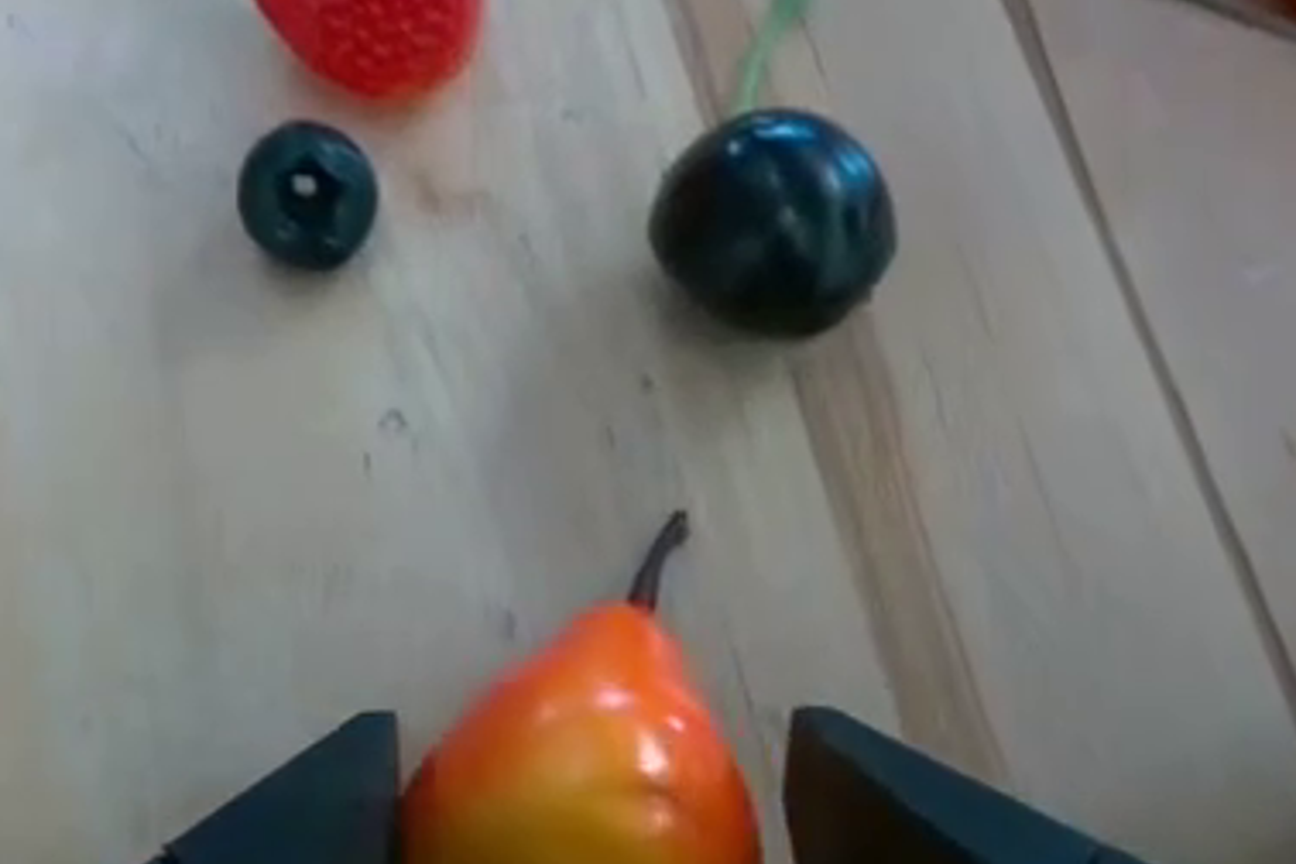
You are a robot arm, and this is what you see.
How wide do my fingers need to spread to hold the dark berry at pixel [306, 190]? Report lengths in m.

0.015 m.

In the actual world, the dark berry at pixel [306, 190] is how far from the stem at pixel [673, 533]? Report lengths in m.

0.053 m.

